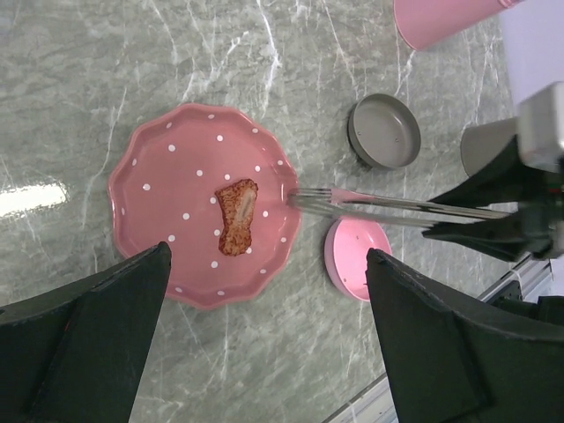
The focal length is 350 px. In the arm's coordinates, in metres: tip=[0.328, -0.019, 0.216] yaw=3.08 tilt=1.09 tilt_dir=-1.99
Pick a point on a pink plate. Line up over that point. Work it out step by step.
Pink plate: at (198, 149)
Where the gripper would land: (153, 250)
Offset right in the picture ≈ 0.035 m
Offset up in the picture ≈ 0.099 m
Picture right, in the arm's axes = (cos(yaw), sin(yaw)) = (cos(3.08), sin(3.08)) = (-0.998, 0.062)
Picture up, in the arm's axes = (-sin(yaw), cos(yaw)) = (-0.062, -0.998)
Move = offset right * picture right + offset up * picture up = 0.035 * (-0.998, 0.062) + 0.099 * (-0.062, -0.998) = (-0.041, -0.097) m
Goal = tip + move = (0.328, -0.019) + (-0.041, -0.097) = (0.287, -0.116) m
Distance to move = sqrt((-0.041)^2 + (-0.097)^2) = 0.105 m
Lined up to begin with (within 0.02 m)? 0.105 >= 0.02, so no
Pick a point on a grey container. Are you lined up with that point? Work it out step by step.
Grey container: at (384, 136)
Where the gripper would land: (153, 250)
Offset right in the picture ≈ 0.309 m
Offset up in the picture ≈ 0.165 m
Picture right, in the arm's axes = (cos(yaw), sin(yaw)) = (cos(3.08), sin(3.08)) = (-0.998, 0.062)
Picture up, in the arm's axes = (-sin(yaw), cos(yaw)) = (-0.062, -0.998)
Move = offset right * picture right + offset up * picture up = 0.309 * (-0.998, 0.062) + 0.165 * (-0.062, -0.998) = (-0.319, -0.146) m
Goal = tip + move = (0.328, -0.019) + (-0.319, -0.146) = (0.009, -0.165) m
Distance to move = sqrt((-0.319)^2 + (-0.146)^2) = 0.351 m
Lined up (within 0.02 m)? 0.351 >= 0.02, so no
